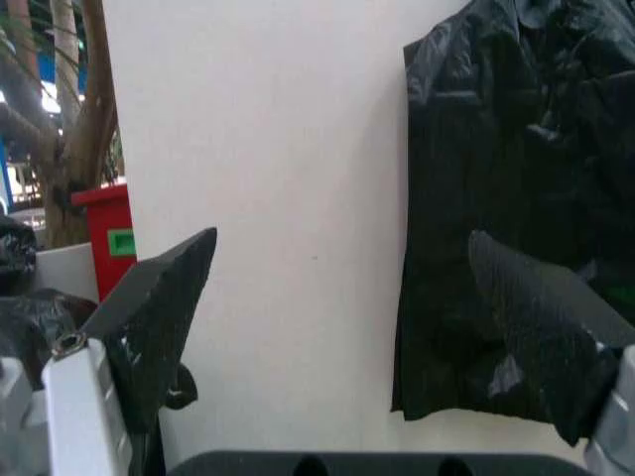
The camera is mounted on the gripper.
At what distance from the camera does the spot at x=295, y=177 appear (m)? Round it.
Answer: 0.47 m
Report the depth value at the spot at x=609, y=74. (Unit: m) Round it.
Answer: 0.39 m
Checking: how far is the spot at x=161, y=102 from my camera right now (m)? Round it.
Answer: 0.45 m
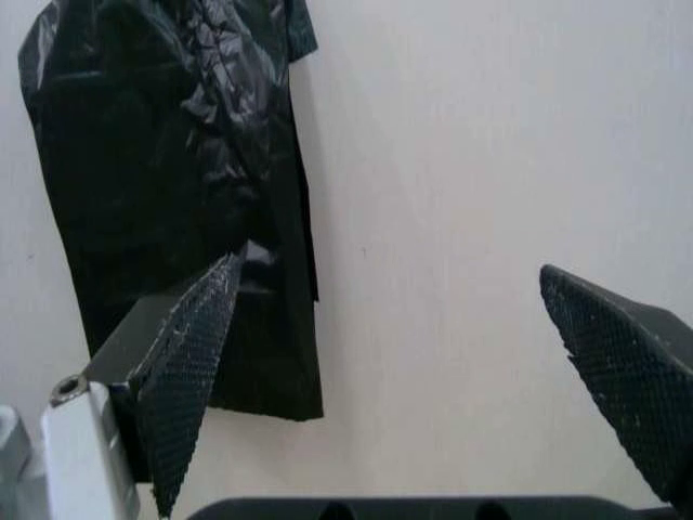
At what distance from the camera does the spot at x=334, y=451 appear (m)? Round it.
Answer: 0.57 m
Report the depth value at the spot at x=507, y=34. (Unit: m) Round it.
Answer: 0.44 m
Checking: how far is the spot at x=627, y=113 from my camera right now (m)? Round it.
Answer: 0.45 m
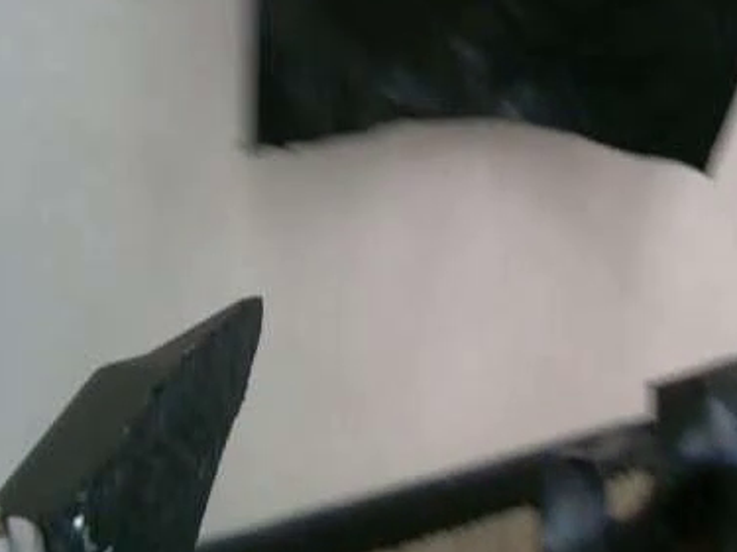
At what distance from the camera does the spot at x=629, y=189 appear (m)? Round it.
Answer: 0.48 m
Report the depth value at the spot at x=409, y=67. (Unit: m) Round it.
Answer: 0.35 m
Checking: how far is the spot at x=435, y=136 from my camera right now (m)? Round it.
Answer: 0.42 m
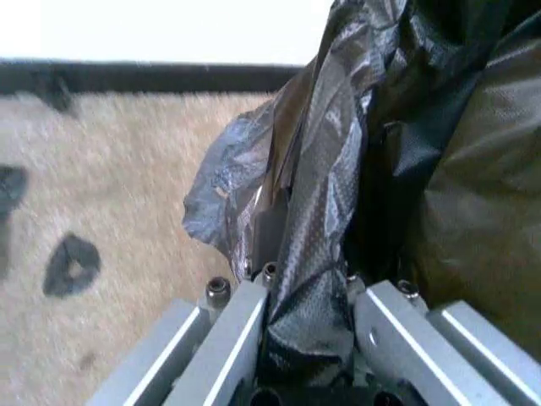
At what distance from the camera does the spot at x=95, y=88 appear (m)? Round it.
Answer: 0.43 m
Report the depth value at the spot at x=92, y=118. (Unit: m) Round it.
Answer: 0.42 m
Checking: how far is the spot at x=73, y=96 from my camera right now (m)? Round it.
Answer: 0.42 m
